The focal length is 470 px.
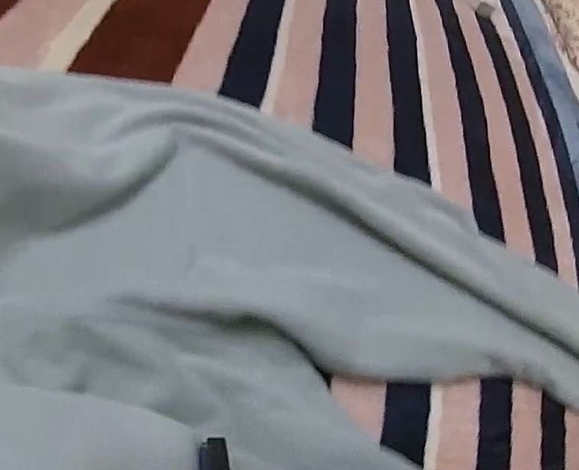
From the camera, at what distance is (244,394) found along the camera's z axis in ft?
0.717

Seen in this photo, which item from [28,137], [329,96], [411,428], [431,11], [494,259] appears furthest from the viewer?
[431,11]

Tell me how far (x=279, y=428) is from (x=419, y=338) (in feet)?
0.346

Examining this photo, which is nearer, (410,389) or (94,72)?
(410,389)

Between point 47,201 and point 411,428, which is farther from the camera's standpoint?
point 411,428

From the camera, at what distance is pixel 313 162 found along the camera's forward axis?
0.307 m

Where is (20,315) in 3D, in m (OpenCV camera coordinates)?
(-0.127, 0.035, 0.195)

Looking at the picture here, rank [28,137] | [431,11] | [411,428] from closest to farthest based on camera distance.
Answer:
[28,137] → [411,428] → [431,11]

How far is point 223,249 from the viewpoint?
261mm

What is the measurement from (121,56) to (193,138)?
0.321 feet

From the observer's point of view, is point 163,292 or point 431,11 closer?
point 163,292

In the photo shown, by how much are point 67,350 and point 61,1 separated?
305 mm

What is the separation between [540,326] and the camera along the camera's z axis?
0.318 meters

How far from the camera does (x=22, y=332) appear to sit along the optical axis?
192 millimetres

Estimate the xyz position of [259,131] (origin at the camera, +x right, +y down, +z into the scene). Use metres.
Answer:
(-0.017, -0.068, 0.306)

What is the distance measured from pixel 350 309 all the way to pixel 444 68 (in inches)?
12.65

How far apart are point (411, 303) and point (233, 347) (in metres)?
0.118

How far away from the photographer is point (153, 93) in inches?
11.70

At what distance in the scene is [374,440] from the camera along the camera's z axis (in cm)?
23.3

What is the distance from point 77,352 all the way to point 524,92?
1.788ft

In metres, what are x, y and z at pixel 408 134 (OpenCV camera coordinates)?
(0.100, -0.085, 0.378)

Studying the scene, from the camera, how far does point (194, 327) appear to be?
228mm

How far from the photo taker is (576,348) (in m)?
0.325
